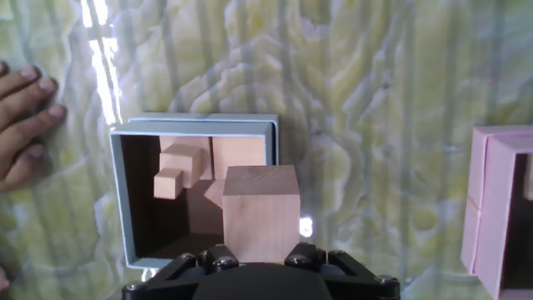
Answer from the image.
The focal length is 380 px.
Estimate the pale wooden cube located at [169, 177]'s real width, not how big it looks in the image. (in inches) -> 0.9 in
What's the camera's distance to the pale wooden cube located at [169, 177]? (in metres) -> 0.319 m
